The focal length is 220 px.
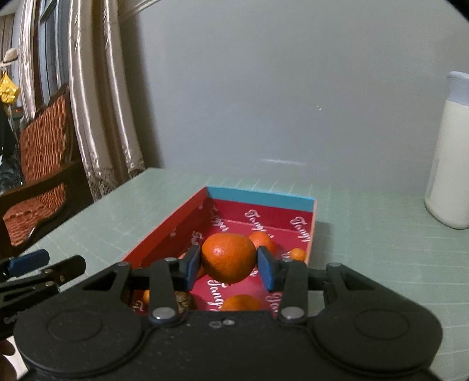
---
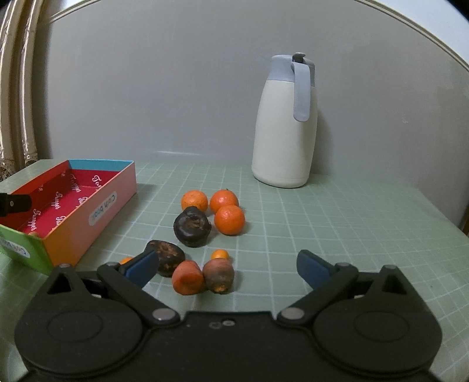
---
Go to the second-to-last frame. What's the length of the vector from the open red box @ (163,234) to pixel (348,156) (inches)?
15.3

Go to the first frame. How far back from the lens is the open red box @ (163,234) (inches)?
9.8

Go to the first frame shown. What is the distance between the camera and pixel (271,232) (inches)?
11.9

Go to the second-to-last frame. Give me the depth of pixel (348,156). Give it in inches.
16.0

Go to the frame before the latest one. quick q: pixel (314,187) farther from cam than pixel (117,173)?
no

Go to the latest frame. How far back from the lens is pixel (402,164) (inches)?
19.6

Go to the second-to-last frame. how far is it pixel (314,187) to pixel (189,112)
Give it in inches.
14.6

